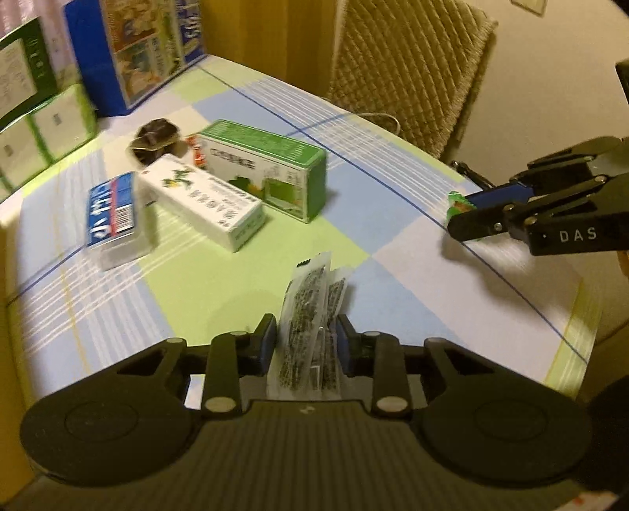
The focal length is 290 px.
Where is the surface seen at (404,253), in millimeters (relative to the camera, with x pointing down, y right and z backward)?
(3, 79, -229)

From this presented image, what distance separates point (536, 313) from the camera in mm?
187

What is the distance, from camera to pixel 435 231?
0.244 meters

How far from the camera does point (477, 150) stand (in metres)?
0.698

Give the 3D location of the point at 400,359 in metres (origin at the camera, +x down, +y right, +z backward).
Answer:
(0.033, 0.028, -0.080)

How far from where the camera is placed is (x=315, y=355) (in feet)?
0.439

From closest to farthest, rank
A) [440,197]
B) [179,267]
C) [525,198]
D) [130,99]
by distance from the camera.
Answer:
[525,198]
[179,267]
[440,197]
[130,99]

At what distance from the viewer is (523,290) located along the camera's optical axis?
0.201m

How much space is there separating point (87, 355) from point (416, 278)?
25.9cm

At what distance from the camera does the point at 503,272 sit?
0.699 feet

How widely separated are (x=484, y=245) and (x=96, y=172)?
440 mm

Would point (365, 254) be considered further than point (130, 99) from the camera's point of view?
No

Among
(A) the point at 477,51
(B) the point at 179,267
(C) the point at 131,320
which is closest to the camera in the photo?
(C) the point at 131,320

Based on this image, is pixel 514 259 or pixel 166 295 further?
pixel 514 259

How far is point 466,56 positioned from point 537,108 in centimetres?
21.8

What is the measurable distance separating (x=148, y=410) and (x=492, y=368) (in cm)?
9.0

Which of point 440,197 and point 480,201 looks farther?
point 440,197

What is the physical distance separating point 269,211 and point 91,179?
23.9 centimetres

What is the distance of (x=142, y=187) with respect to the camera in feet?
0.783

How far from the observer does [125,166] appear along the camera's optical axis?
0.295m

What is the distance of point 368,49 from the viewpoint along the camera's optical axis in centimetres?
67.9

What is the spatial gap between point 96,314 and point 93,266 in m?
0.052

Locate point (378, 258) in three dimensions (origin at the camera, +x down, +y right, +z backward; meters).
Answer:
(0.007, 0.056, -0.225)
